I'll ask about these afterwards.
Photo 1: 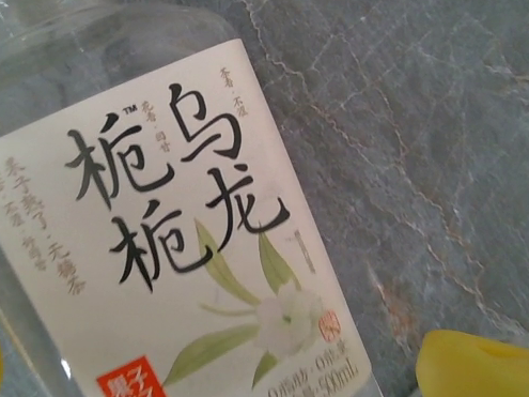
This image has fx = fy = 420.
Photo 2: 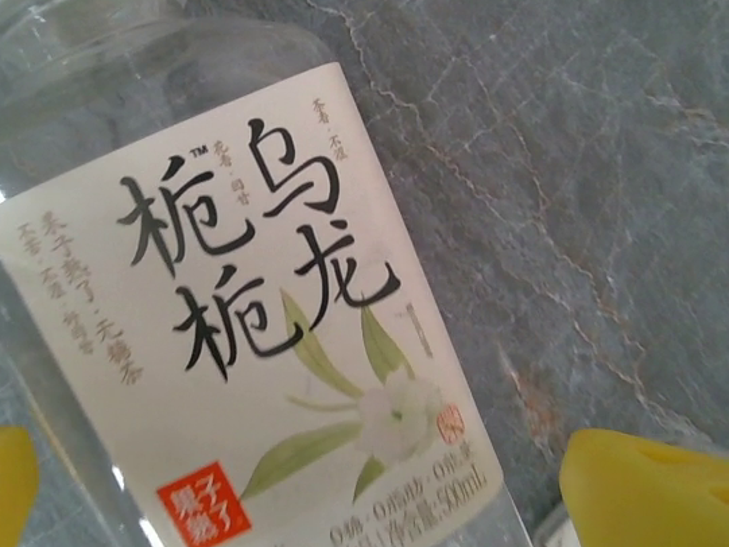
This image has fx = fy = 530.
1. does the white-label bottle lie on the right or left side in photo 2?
left
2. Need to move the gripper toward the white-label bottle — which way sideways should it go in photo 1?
left
